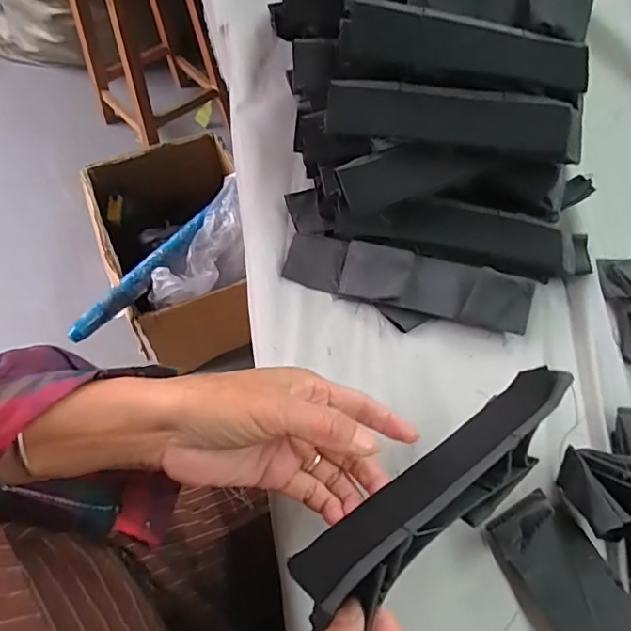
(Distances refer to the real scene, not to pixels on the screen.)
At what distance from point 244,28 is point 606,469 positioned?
0.573 meters

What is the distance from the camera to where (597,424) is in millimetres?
379

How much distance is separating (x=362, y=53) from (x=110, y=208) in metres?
0.880

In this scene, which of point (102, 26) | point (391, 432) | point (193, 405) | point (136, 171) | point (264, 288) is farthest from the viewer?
point (102, 26)

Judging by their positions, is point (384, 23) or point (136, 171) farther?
point (136, 171)

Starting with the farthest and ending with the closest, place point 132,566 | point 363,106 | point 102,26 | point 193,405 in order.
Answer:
1. point 102,26
2. point 363,106
3. point 132,566
4. point 193,405

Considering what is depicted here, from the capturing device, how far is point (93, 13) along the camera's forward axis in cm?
141.0

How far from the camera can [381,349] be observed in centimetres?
40.5

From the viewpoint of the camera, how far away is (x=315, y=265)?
43.3 centimetres

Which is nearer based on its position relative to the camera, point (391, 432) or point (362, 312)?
point (391, 432)

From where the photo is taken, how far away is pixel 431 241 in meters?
0.417

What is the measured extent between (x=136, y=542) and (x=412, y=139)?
350mm

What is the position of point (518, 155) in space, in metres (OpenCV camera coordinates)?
(0.159, -0.125, 0.401)

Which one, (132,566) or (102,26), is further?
(102,26)

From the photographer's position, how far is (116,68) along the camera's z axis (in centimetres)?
147.6

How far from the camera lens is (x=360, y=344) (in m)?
0.401

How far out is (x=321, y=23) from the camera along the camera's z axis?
454 millimetres

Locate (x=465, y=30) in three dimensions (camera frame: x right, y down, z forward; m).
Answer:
(0.111, -0.211, 0.384)

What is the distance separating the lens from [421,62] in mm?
392

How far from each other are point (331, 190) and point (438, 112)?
10.2 cm

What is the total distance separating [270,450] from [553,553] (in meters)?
0.190

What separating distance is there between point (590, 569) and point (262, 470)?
0.693 feet

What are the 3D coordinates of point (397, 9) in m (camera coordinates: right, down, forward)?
(0.061, -0.227, 0.388)
